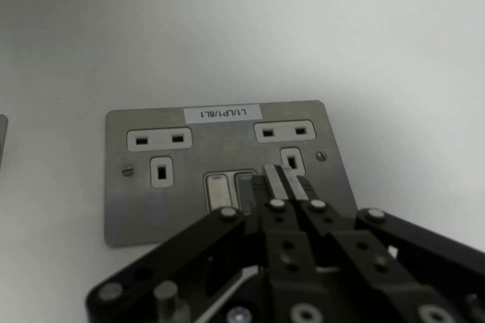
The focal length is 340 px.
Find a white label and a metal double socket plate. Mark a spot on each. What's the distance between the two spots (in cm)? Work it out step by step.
White label: pixel (239, 112), depth ≈ 22.8 cm
Metal double socket plate: pixel (150, 212), depth ≈ 19.2 cm
Gap across the image ≈ 8.0 cm
Depth gap = 22.8 - 19.2 = 3.6 cm
Straight-line distance = √(gap across the image² + depth gap²) = √(8.0² + 3.6²) = 8.8 cm
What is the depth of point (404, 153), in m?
0.23
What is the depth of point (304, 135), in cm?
22.4
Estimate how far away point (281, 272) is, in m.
0.09
